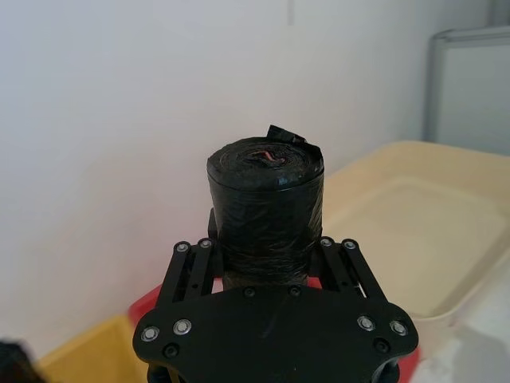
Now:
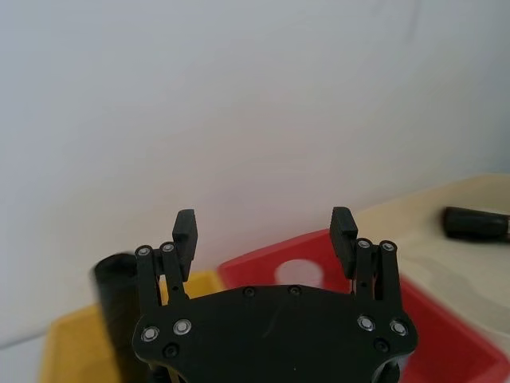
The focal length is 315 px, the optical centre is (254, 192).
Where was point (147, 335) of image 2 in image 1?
on the gripper
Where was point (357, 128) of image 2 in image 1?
[256, 123]
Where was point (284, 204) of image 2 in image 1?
[193, 217]
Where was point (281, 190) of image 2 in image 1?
[186, 203]
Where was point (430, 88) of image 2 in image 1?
[323, 68]
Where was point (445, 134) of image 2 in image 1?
[348, 111]
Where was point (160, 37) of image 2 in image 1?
out of view
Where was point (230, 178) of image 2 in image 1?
[121, 204]
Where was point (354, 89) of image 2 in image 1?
[242, 83]
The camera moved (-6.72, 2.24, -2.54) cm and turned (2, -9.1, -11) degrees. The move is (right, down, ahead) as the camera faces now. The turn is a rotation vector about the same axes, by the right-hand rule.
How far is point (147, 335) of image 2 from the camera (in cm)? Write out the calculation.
In image 1: it moves with the camera, so can't triangulate
Depth by eye ≈ 10.3 cm
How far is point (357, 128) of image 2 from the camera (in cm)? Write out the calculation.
In image 1: (256, 123)
Lens distortion: small
Corrected for the turn = (256, 123) rotated by (-2, 9.1, 11) degrees = (318, 140)
Disparity in x = 318 - 357 = -39 px
Pixels from centre = 318 - 254 = 64 px
Depth = (focal length · move right - pixels from centre · move ahead) / disparity = (315 · (-6.72) - 64 · (-2.54)) / (-39) = (-2116.8 - (-162.56)) / (-39) = -1954.24 / (-39) = 50.1 cm
